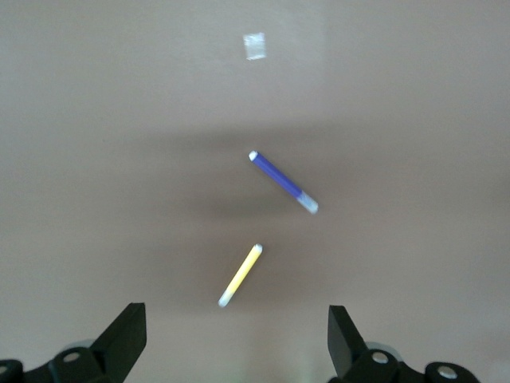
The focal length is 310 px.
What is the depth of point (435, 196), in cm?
47.9
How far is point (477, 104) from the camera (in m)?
0.430
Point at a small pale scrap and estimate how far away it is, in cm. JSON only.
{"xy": [256, 40], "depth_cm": 40.1}
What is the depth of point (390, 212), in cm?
48.9
